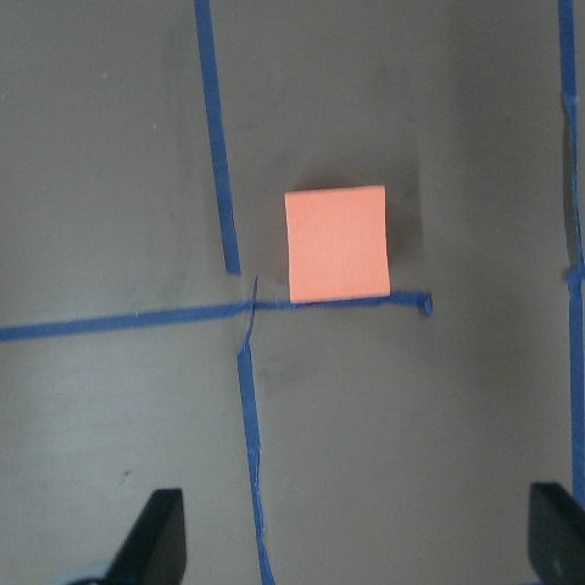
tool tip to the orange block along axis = 18 cm
